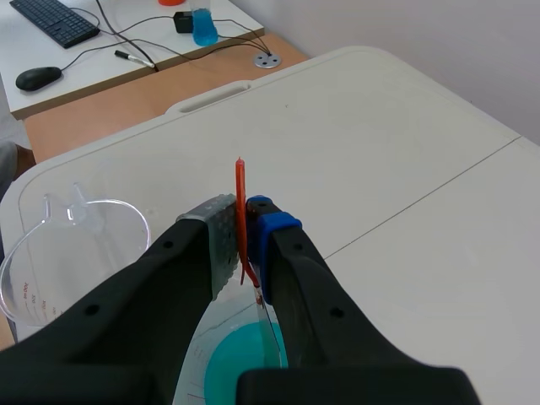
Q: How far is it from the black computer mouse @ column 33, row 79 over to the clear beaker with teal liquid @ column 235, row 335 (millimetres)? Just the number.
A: 885
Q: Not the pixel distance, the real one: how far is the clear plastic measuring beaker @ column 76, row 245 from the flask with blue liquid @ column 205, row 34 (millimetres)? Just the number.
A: 774
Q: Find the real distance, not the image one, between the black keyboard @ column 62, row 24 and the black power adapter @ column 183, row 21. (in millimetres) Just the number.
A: 372
